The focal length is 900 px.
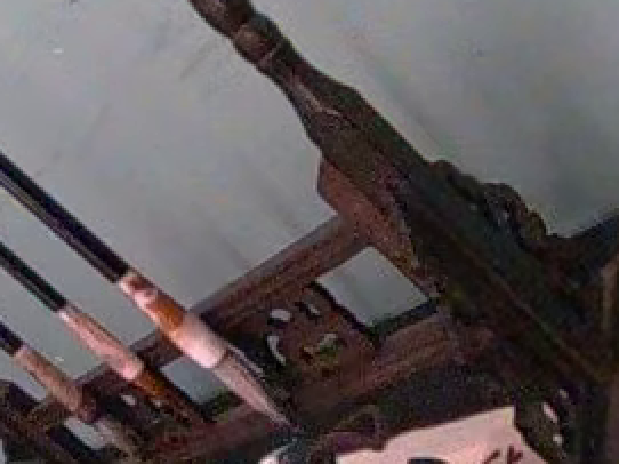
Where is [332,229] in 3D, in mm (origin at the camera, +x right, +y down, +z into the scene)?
(6, -1, 273)

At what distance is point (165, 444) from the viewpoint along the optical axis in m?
0.377

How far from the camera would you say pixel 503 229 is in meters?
0.283

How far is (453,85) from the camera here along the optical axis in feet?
1.206

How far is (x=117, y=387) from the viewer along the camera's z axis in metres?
0.367

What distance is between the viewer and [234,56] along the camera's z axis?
393 mm

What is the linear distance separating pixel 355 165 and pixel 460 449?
13.9 cm

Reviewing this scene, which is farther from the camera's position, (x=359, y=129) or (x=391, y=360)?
(x=391, y=360)

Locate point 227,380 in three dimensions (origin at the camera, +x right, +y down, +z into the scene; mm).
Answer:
(-29, 52, 316)

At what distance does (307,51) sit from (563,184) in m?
0.118

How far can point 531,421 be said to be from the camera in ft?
0.817

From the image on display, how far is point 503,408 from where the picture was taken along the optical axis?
338 millimetres

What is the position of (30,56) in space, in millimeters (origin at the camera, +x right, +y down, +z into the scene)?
(-138, -87, 430)

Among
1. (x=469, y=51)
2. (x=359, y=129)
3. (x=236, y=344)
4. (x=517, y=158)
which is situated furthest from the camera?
(x=517, y=158)

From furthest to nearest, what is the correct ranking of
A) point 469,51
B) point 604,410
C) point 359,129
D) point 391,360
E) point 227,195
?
point 227,195 → point 469,51 → point 391,360 → point 604,410 → point 359,129

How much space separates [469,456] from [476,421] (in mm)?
16

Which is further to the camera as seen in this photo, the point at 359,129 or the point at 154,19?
the point at 154,19

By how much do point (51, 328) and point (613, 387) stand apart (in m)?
0.406

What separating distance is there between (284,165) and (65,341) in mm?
247

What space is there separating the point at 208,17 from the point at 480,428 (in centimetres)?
18.6

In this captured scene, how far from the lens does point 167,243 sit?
1.611 ft

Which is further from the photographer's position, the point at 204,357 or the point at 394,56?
the point at 394,56

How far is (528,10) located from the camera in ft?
1.103
